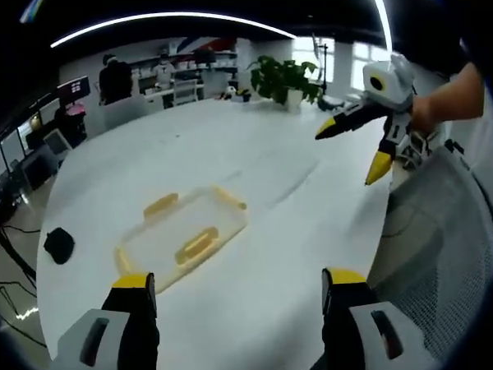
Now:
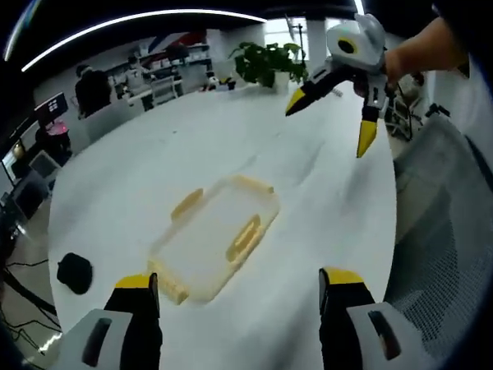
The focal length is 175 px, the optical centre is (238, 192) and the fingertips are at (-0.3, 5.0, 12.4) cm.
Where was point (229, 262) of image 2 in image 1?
[178, 265]
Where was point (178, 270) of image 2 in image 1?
[139, 262]
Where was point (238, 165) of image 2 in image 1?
[222, 177]
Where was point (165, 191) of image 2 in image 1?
[150, 190]
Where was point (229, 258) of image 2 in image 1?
[178, 261]
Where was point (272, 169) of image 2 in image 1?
[254, 187]
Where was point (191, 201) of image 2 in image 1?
[164, 204]
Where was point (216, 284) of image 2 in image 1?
[163, 282]
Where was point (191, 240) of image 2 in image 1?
[157, 238]
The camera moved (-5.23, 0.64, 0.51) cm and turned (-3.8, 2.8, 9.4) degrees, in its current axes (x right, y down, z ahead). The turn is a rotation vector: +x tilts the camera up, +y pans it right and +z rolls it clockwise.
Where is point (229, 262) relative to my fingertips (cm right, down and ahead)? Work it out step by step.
Same point in image 1: (178, 265)
Lens distortion: too large to triangulate
Depth by eye: about 17.4 cm
Right of the camera: about -1.0 cm
Down from the camera: about 7.4 cm
Offset = (right, down, depth) - fingertips = (-1.0, 7.4, 17.4) - (-0.3, 5.0, 12.4) = (-0.7, 2.4, 5.0) cm
If I closed now, would that point be between the fingertips? no
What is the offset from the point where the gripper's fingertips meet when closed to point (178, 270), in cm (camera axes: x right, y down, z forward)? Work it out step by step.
Same point in image 1: (139, 262)
Lens distortion: too large to triangulate
Depth by eye: about 18.6 cm
Right of the camera: about -7.2 cm
Down from the camera: about 9.4 cm
Offset = (right, down, depth) - fingertips = (-7.2, 9.4, 18.6) - (-0.3, 5.0, 12.4) = (-6.9, 4.4, 6.2) cm
If I closed now, would that point be between the fingertips? no
